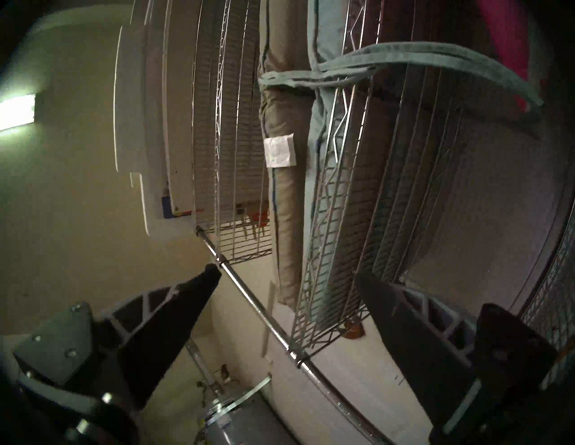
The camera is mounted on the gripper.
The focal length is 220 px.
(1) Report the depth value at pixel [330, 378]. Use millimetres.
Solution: 1163mm
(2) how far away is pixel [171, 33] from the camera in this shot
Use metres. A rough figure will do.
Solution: 0.55m
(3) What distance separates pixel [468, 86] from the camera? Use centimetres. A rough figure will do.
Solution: 52cm
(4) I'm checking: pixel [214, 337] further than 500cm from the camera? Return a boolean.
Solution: False
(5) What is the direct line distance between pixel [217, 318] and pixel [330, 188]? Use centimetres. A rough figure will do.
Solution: 283cm
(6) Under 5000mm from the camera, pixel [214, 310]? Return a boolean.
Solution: True
